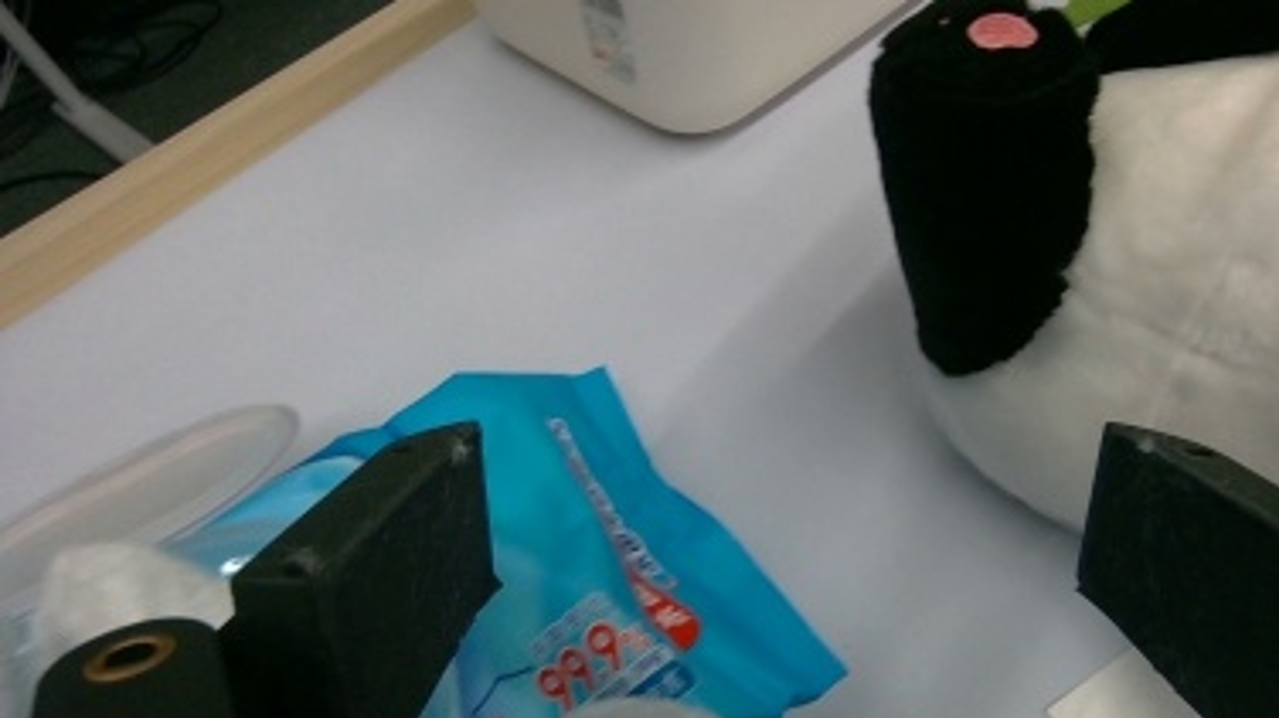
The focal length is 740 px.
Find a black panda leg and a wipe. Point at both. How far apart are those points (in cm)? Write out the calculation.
Black panda leg: at (984, 73), depth ≈ 14.8 cm
Wipe: at (637, 610), depth ≈ 14.6 cm
Difference in the image plane ≈ 12.8 cm
Depth difference = 14.8 - 14.6 = 0.2 cm
Straight-line distance = sqrt(difference in the image plane^2 + depth difference^2) = sqrt(12.8^2 + 0.2^2) = 12.8 cm
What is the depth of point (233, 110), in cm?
36.0
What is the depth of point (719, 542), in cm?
18.4
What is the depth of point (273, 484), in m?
0.163
